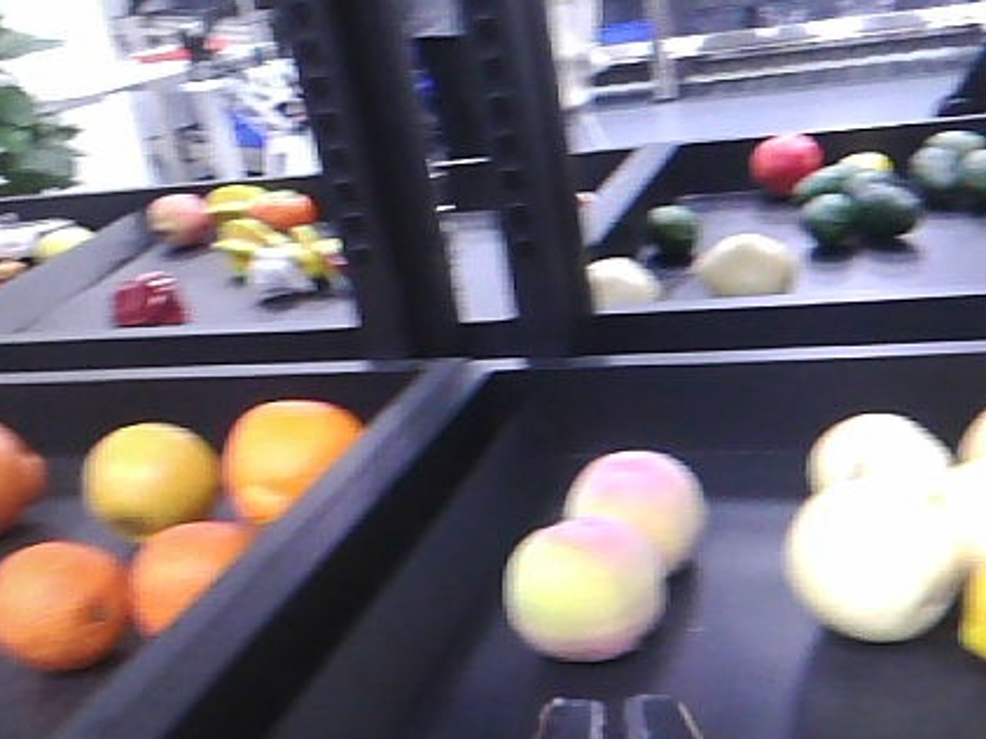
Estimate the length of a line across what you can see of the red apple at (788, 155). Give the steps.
True size ≈ 8.6 cm
Opposite edges: (757, 183), (810, 137)
Size in the image = √((810 − 757)² + (183 − 137)²) = 70 px
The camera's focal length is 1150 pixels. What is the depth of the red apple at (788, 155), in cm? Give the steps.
Depth = focal length × true size ÷ size in the image = 1150 × 8.6 ÷ 70 = 141.3 cm
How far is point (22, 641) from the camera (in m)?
0.642
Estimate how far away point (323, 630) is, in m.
0.604
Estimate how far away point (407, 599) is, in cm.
63.2
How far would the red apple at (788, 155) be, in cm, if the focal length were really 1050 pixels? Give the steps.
Depth = focal length × true size ÷ size in the image = 1050 × 8.6 ÷ 70 = 129.0 cm
